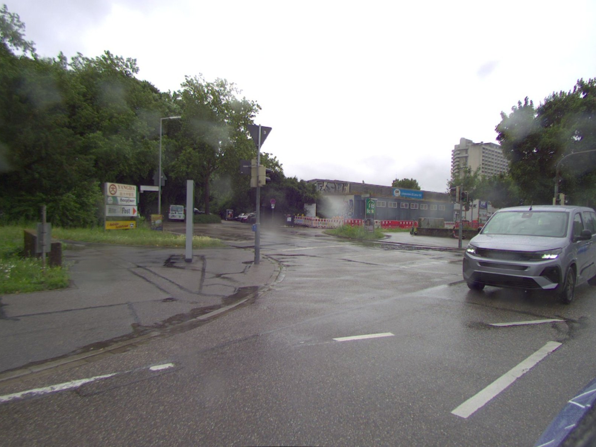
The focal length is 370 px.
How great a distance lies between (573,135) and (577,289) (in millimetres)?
26869

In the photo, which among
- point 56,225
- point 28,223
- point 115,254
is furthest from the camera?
point 56,225

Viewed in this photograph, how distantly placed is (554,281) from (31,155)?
25838mm

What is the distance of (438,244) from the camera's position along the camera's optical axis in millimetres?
21253

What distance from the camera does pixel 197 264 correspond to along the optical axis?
10.6 m

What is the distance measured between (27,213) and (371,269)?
66.8ft

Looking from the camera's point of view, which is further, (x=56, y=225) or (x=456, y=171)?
(x=456, y=171)

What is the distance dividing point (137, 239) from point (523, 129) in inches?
1143

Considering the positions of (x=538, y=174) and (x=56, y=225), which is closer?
(x=56, y=225)

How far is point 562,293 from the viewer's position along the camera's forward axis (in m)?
6.87

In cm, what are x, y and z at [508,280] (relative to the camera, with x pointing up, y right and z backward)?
(-101, 388, -700)

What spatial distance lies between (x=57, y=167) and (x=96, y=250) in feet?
39.7

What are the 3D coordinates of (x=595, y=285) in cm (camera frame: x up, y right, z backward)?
(-137, 688, -886)

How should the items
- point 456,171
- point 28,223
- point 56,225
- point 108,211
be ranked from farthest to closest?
point 456,171 → point 56,225 → point 28,223 → point 108,211

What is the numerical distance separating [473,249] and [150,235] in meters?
14.2

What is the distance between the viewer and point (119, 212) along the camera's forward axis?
1911cm

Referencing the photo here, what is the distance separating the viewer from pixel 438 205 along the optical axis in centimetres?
6410

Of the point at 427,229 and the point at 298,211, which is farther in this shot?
the point at 298,211

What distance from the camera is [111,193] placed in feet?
61.1

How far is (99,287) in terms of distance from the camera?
716 cm

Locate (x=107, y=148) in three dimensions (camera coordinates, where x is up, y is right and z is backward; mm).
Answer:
(6382, -16982, -32177)

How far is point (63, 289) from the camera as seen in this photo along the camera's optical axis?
6.69 m

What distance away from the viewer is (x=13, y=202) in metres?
21.3
